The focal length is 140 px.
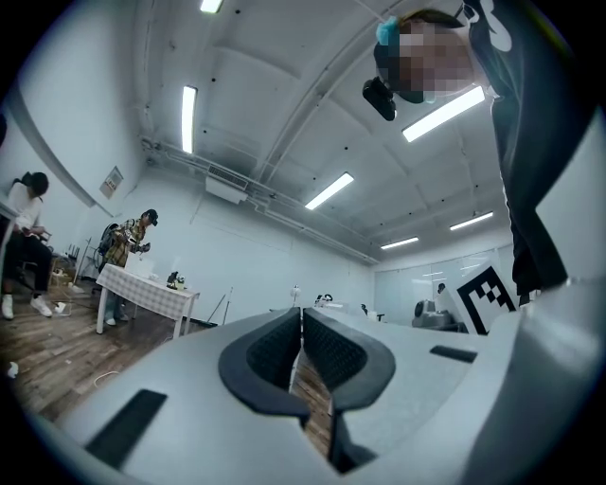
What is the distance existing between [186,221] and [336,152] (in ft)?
11.660

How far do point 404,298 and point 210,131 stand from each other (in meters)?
7.135

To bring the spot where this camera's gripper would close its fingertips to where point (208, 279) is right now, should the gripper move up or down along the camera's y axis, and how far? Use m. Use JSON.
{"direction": "down", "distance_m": 0.819}

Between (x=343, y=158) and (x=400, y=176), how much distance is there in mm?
1420

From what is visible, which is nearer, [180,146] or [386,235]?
[180,146]

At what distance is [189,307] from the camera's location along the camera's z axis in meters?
1.747

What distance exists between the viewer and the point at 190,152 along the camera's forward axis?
6.193 feet

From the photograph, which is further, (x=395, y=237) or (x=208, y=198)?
(x=395, y=237)

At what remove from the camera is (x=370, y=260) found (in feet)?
17.413

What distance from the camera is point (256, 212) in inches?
146.31

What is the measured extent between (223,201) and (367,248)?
5545 millimetres

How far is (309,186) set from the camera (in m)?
3.545

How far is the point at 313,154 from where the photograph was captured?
266.2 cm

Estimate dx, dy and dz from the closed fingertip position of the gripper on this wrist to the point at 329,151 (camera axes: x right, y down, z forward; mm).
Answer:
(569, -1808, 2423)

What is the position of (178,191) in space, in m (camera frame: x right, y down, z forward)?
(-2.914, -1.140, 2.693)

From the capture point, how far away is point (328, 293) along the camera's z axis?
13.997 feet

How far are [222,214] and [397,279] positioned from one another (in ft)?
19.832

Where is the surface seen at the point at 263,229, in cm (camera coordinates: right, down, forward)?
(-98.7, -26.2, 371.7)

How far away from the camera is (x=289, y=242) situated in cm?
403.2

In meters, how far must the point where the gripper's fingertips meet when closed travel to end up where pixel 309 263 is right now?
4.149

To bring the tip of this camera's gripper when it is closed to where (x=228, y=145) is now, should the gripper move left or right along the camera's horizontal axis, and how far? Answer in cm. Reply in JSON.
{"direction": "left", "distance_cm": 143.8}

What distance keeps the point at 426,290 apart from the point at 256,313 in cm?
518.5

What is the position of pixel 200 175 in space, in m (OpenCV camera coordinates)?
(-2.565, -1.632, 3.024)

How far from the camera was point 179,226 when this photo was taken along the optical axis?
2.592 m

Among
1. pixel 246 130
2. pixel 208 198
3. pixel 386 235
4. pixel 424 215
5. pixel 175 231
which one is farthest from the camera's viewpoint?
pixel 386 235

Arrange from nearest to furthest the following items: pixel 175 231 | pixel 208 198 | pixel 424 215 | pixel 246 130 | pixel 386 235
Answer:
1. pixel 246 130
2. pixel 175 231
3. pixel 208 198
4. pixel 424 215
5. pixel 386 235

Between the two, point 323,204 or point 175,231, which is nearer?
point 175,231
